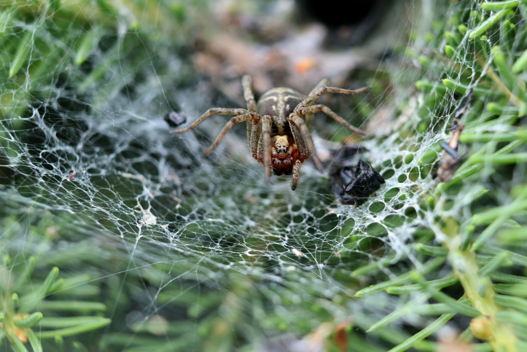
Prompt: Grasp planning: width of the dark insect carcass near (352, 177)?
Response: 8 millimetres.

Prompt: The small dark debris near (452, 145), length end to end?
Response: 13 millimetres.

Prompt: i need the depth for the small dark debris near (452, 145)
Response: 49 millimetres.

